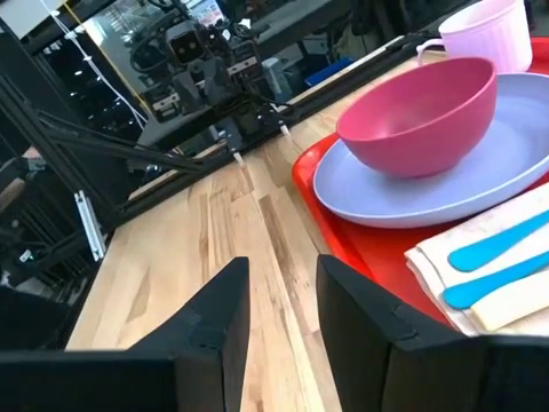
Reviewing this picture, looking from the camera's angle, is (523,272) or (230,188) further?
(230,188)

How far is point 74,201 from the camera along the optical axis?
765 millimetres

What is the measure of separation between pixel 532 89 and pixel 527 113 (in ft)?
0.084

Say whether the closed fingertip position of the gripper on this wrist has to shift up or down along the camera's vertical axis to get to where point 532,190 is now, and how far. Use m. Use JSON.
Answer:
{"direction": "up", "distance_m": 0.031}

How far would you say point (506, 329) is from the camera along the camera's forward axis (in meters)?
0.226

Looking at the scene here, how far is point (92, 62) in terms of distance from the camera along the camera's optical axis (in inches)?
132.73

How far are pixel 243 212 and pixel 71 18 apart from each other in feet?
11.911

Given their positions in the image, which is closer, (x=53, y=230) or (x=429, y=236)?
(x=429, y=236)

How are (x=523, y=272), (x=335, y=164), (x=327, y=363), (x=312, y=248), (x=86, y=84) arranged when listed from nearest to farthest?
(x=523, y=272) → (x=327, y=363) → (x=312, y=248) → (x=335, y=164) → (x=86, y=84)

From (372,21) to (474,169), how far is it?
3.176 metres

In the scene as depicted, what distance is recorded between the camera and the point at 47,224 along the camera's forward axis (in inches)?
31.29

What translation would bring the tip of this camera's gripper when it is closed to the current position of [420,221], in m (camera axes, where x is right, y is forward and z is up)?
(0.116, 0.203, 0.007)

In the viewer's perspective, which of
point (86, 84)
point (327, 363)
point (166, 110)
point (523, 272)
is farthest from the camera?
point (86, 84)

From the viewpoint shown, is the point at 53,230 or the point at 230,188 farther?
the point at 53,230

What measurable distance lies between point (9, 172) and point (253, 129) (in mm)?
488

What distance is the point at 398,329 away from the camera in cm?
6.5

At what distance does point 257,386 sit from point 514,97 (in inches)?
15.35

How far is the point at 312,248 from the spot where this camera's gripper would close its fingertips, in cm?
29.9

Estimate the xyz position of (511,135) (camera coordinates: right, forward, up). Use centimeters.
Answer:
(23.6, 38.8, 7.0)

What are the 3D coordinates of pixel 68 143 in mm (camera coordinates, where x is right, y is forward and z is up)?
(-403, 692, 122)

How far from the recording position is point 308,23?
102.8 centimetres

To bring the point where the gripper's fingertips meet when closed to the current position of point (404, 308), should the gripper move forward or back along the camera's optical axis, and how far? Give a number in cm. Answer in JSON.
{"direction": "back", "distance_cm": 3.7}

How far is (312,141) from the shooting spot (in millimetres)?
648

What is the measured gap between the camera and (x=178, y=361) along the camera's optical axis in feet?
0.113

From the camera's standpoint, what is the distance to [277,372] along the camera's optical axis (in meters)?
0.295

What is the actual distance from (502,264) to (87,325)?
1.633 ft

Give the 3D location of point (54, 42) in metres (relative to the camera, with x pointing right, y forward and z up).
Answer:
(-2.018, 3.234, 1.495)
